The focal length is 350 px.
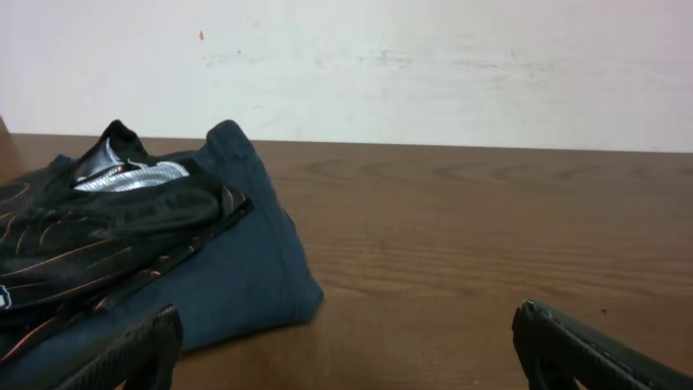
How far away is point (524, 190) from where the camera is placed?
1.640 ft

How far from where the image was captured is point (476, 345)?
28.3 centimetres

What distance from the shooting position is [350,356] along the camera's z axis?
0.887 ft

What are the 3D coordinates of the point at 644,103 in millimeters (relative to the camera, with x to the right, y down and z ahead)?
(492, -154, 580)

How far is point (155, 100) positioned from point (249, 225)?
0.41 m

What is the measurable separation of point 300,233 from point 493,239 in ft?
0.72

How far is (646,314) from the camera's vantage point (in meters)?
0.32

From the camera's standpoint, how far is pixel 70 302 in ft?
0.67

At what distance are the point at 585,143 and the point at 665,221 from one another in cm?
21.0

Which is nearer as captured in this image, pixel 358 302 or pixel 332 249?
pixel 358 302

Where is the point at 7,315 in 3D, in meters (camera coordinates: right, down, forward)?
(-0.174, 0.061, 0.178)

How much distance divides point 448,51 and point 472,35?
4.1 cm

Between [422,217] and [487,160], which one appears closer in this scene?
[422,217]

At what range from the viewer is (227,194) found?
11.63 inches

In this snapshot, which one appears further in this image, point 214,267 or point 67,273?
point 214,267

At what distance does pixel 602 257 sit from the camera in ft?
1.25

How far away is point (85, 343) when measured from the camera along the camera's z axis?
0.651 ft
